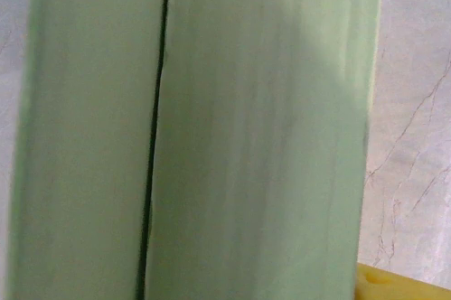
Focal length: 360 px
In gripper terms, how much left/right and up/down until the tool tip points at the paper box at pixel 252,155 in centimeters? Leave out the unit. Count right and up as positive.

(0.1, 4.7)

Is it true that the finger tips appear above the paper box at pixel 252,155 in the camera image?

no

